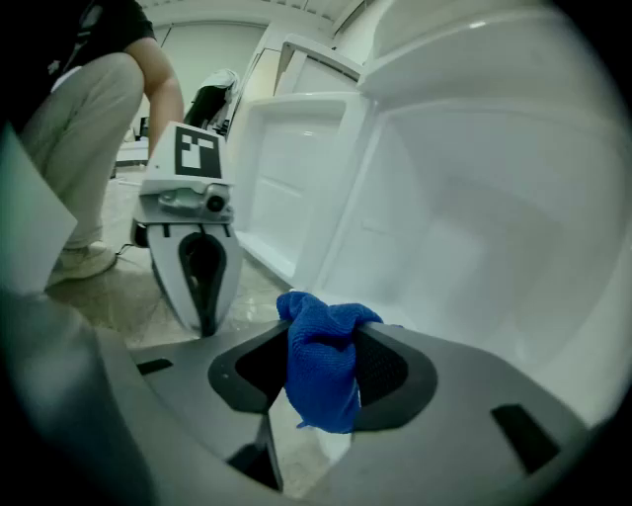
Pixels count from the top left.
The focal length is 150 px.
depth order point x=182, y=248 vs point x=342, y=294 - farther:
Point x=342, y=294
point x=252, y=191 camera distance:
13.3 inches
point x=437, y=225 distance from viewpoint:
8.7 inches
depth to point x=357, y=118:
6.2 inches
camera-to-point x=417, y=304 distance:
9.7 inches
